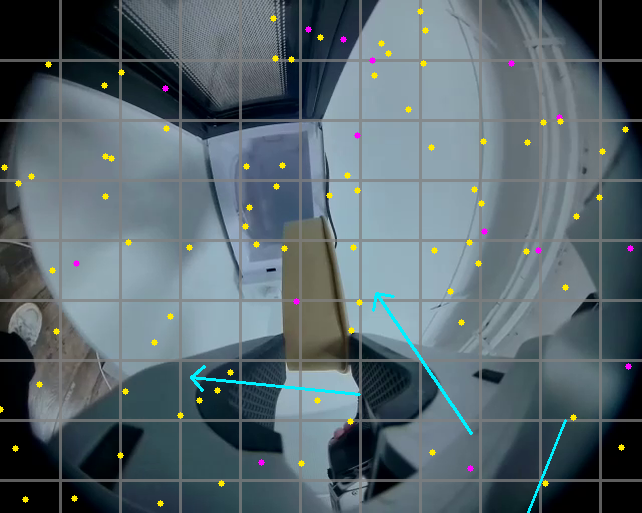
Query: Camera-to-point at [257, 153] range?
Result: About 28.7 centimetres.
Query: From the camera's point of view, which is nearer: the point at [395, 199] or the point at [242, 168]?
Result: The point at [242, 168].
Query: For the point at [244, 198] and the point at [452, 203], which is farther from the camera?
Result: The point at [452, 203].
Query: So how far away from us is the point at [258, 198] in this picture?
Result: About 33.7 centimetres.
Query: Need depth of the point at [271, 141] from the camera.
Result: About 27.9 centimetres.
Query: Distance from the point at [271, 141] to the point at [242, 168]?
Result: About 9.2 centimetres.
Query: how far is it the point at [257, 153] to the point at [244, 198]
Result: About 11.1 centimetres.
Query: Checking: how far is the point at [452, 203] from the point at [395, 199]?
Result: About 50.5 centimetres.
